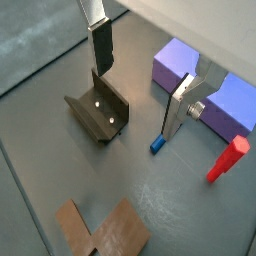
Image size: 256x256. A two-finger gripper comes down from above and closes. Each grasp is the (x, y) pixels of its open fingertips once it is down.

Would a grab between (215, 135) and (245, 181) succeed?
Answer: Yes

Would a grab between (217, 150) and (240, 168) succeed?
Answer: Yes

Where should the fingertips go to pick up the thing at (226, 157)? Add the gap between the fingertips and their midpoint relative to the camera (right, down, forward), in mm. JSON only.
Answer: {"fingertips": [[218, 143], [241, 170]], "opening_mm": 43, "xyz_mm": [167, 35, 246]}

